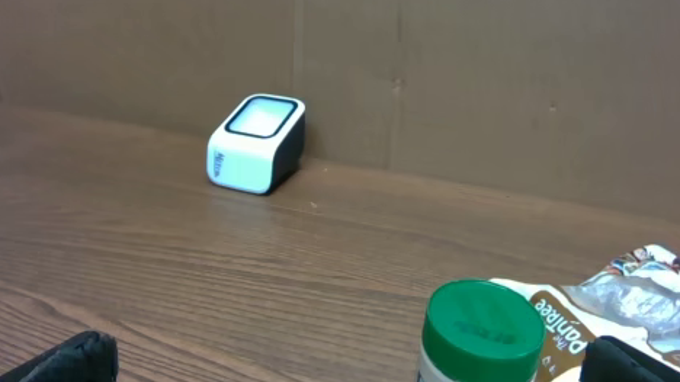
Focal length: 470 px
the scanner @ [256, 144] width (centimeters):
11
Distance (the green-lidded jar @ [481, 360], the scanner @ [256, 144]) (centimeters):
39
